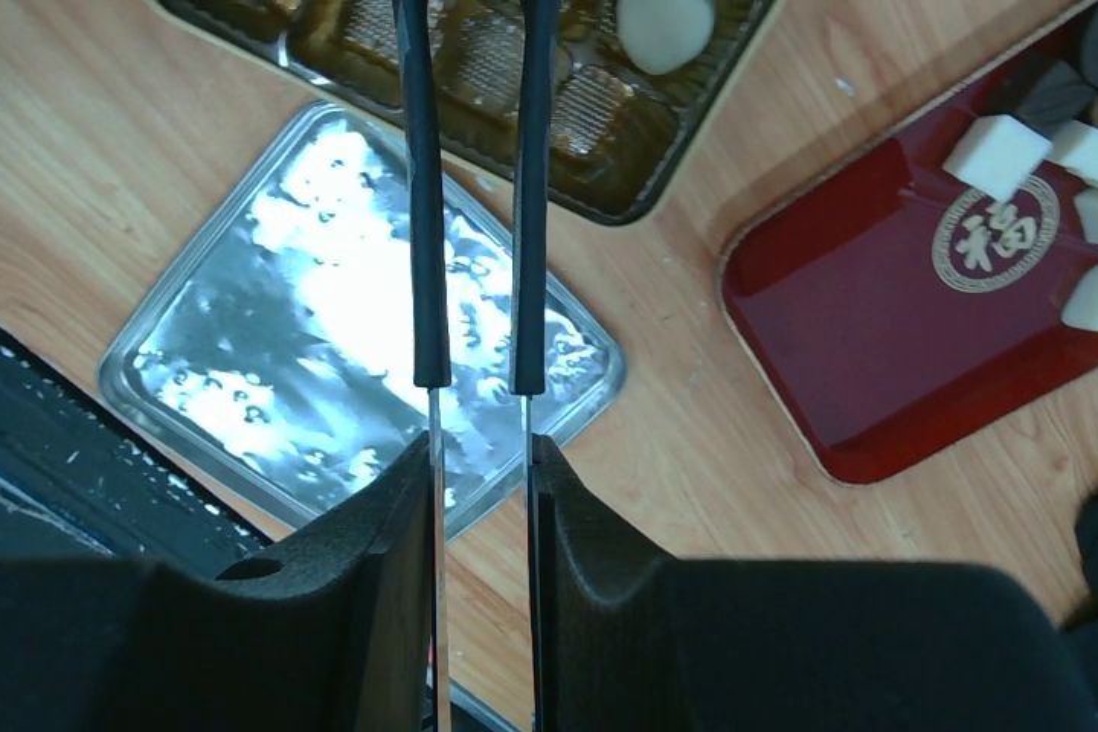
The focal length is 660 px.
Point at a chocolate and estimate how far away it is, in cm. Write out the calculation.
Position in the image: (1042, 95)
Opposite edges: (1009, 75), (1068, 121)
Span in pixels = √((1068 − 1009)² + (121 − 75)²) = 75 px
Physical span ≈ 2.9 cm
Distance from the camera = focal length × physical span / span in pixels = 660 × 2.9 / 75 = 25.5 cm
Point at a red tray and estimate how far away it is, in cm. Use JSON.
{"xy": [906, 343], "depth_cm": 32.2}
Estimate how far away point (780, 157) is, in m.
0.277
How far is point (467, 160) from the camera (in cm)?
21.8
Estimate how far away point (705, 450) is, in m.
0.346
